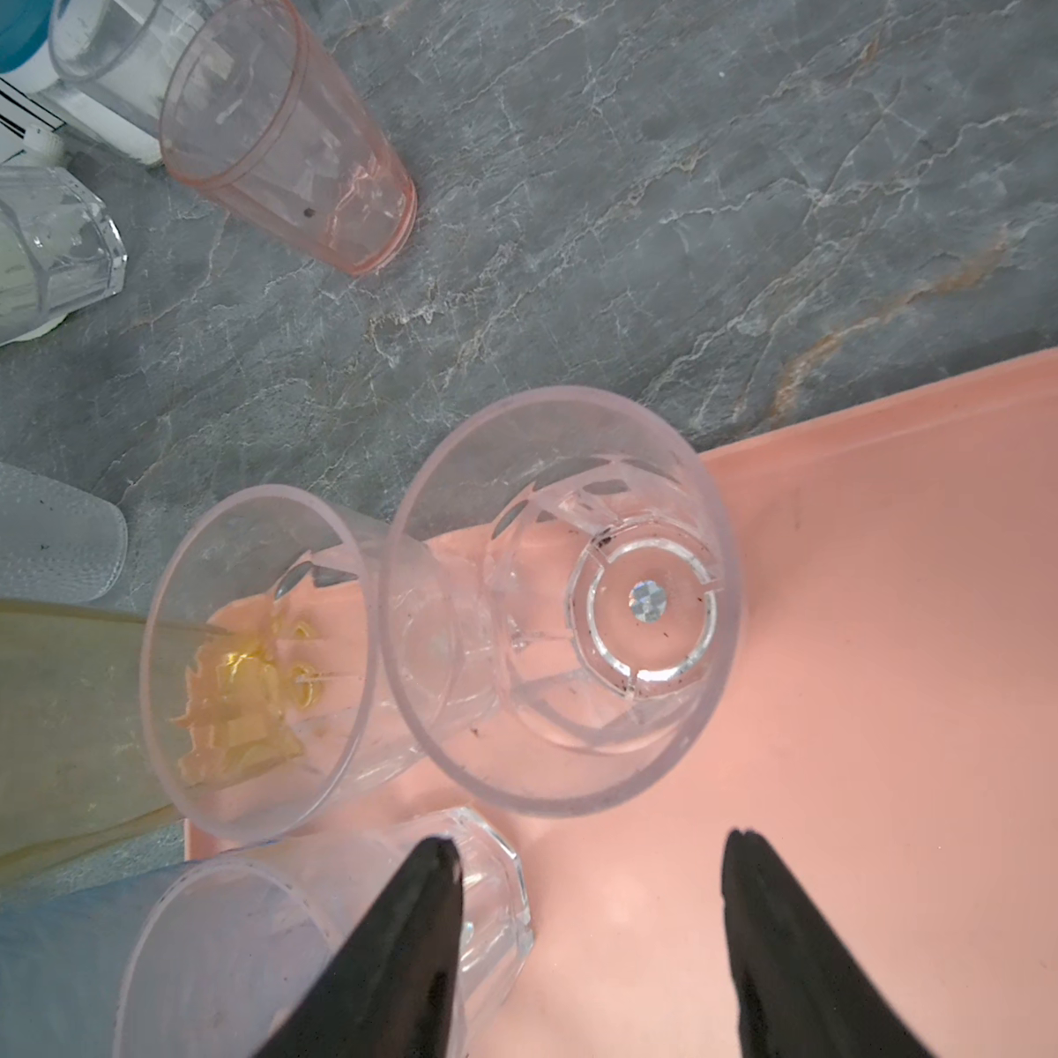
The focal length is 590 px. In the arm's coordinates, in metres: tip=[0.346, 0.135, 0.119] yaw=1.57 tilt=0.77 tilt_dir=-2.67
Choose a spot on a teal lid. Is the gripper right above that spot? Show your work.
Teal lid: pixel (16, 41)
Spot straight below the gripper: (714, 756)
Error right in the picture ≈ -0.314 m
Error up in the picture ≈ 0.310 m
Picture right, in the arm's axes = (cos(yaw), sin(yaw)) = (cos(1.57), sin(1.57)) = (0.001, 1.000)
Picture up, in the arm's axes = (-sin(yaw), cos(yaw)) = (-1.000, 0.001)
Move = error right × picture right + error up × picture up = -0.314 × (0.001, 1.000) + 0.310 × (-1.000, 0.001) = (-0.310, -0.314) m
Target = tip + move = (0.346, 0.135) + (-0.310, -0.314) = (0.036, -0.179) m
Length of the move = √((-0.310)² + (-0.314)²) = 0.441 m
Lined up (within 0.02 m)? 0.441 ≥ 0.02, so no
